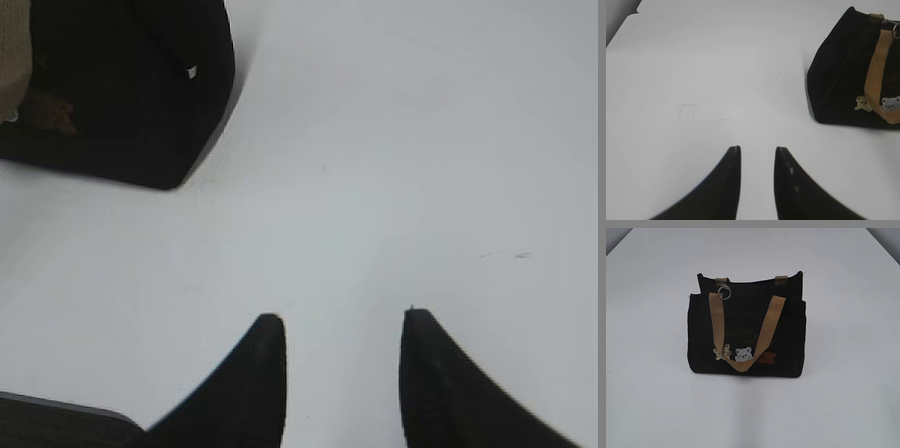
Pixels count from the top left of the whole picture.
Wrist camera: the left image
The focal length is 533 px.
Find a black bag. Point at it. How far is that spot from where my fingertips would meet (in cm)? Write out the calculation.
Where the fingertips would meet: at (345, 353), depth ≈ 12.1 cm
Black bag: at (132, 88), depth ≈ 38.4 cm
Ahead = object depth - fingertip depth = 38.4 - 12.1 = 26.3 cm
Right of the fingertips ≈ -15.5 cm
Down from the fingertips ≈ -13.5 cm
Total distance = √(ahead² + right² + down²) = √(26.3² + (-15.5)² + (-13.5)²) = 33.4 cm
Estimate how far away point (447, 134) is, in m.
0.480
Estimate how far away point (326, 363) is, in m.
0.353
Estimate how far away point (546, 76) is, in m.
0.528
